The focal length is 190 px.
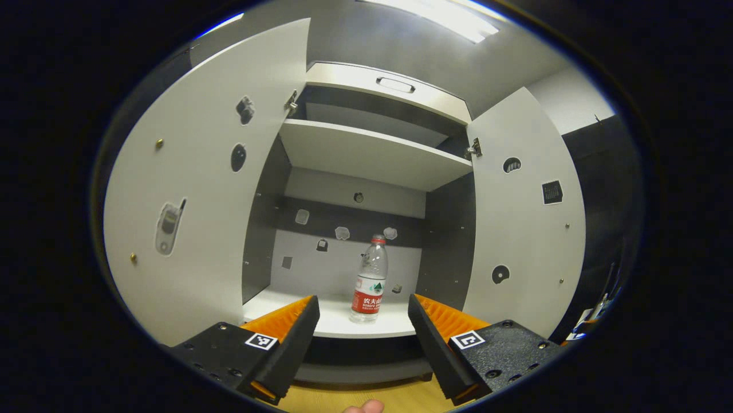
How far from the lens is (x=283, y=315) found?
0.099 meters

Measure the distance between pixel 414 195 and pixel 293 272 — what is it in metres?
0.519

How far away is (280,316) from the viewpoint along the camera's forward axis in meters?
0.096

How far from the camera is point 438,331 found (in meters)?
0.082

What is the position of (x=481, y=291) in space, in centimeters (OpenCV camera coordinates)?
(24.6, 19.4, 29.3)

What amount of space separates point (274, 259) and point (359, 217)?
32.6cm

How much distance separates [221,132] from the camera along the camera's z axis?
0.136 meters

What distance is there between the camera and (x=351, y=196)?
607 mm

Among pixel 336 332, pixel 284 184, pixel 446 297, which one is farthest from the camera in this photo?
pixel 284 184

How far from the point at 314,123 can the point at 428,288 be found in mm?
605

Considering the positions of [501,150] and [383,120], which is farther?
[383,120]

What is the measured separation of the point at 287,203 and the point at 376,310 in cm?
44.4

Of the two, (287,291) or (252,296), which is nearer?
(252,296)

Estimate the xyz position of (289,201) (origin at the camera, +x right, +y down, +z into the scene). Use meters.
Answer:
(-0.245, -0.034, 0.561)

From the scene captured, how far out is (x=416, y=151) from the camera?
0.395 metres

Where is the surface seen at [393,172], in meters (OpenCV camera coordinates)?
(0.086, -0.128, 0.530)

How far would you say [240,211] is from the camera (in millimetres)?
239

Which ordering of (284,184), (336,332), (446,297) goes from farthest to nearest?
(284,184)
(446,297)
(336,332)

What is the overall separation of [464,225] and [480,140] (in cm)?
25.9

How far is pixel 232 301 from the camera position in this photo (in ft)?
0.684

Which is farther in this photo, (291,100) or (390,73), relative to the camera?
(390,73)

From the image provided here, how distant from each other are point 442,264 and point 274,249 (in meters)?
0.522

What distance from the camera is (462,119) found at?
1.402 ft
